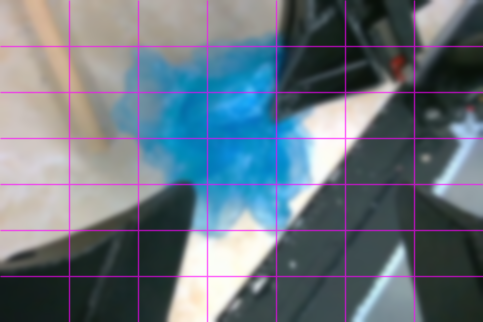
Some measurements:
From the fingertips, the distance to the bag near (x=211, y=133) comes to 0.07 m.
